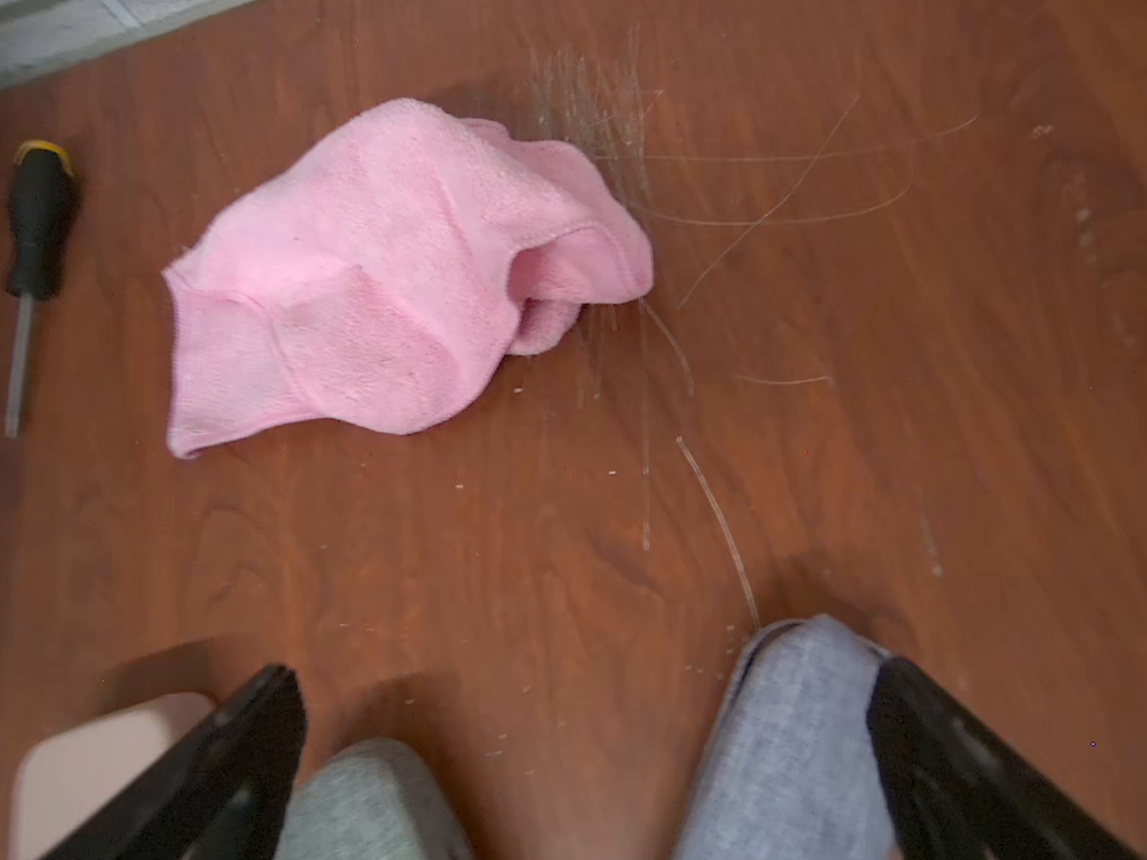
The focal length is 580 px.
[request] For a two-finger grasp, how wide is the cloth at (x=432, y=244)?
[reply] 4.9in
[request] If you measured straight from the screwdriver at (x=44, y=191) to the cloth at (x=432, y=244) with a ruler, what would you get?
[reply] 10.5in
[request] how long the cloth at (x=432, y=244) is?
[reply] 9.0in
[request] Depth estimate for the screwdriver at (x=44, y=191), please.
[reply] 12.7in
